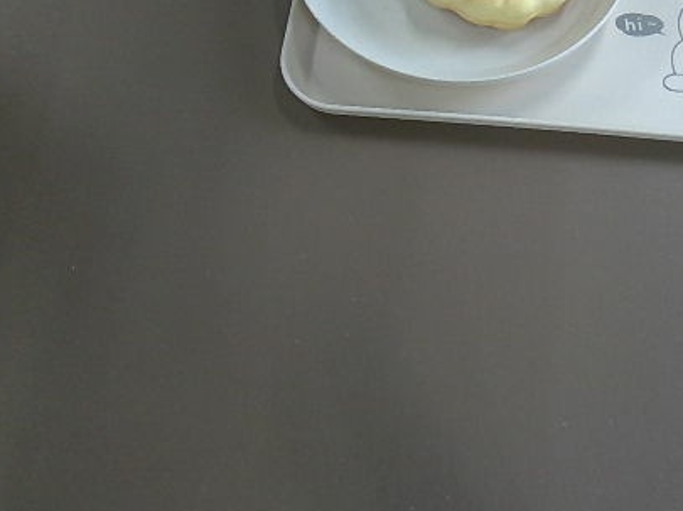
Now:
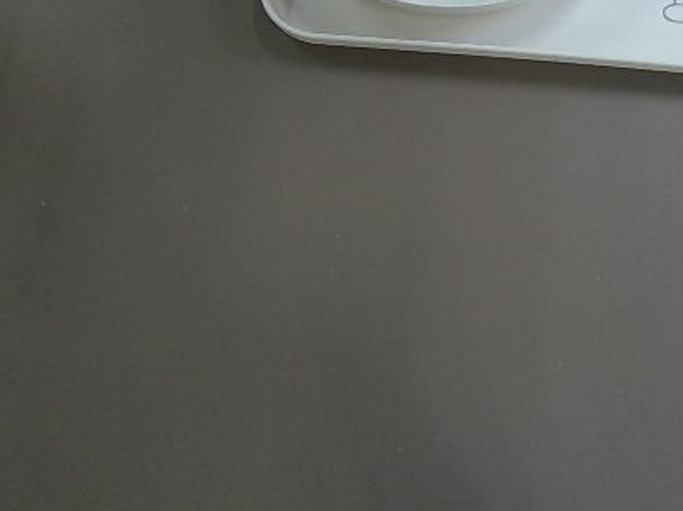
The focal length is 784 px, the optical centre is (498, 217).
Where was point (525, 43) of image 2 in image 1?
[531, 112]
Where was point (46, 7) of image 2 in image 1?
[76, 78]
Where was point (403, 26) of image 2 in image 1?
[416, 96]
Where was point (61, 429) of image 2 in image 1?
[90, 488]
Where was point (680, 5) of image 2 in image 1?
[679, 75]
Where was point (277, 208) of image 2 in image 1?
[295, 272]
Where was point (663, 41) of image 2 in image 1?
[663, 110]
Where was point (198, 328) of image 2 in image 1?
[220, 389]
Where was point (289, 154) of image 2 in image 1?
[307, 220]
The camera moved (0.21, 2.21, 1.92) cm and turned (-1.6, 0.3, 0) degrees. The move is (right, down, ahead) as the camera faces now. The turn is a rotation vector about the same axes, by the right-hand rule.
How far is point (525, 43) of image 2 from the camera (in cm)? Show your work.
Match in image 1: (531, 112)
Lens distortion: small
Corrected for the turn = (531, 112) rotated by (1.6, -0.3, 0) degrees = (527, 90)
Shift in y = 90 − 43 = 47 px
Pixels from centre = 90 − 217 = -127 px
Depth = (focal length × move down − pixels from centre × move ahead) ÷ shift = (784 × 2.21 − (-127) × 1.92) ÷ 47 = (1732.64 − (-243.84)) ÷ 47 = 1976.48 ÷ 47 = 42.1 cm
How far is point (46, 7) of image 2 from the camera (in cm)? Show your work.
Match in image 1: (76, 78)
Lens distortion: small
Corrected for the turn = (76, 78) rotated by (1.6, -0.3, 0) degrees = (68, 55)
Shift in y = 55 − 7 = 48 px
Pixels from centre = 55 − 217 = -162 px
Depth = (focal length × move down − pixels from centre × move ahead) ÷ shift = (784 × 2.21 − (-162) × 1.92) ÷ 48 = (1732.64 − (-311.04)) ÷ 48 = 2043.68 ÷ 48 = 42.6 cm
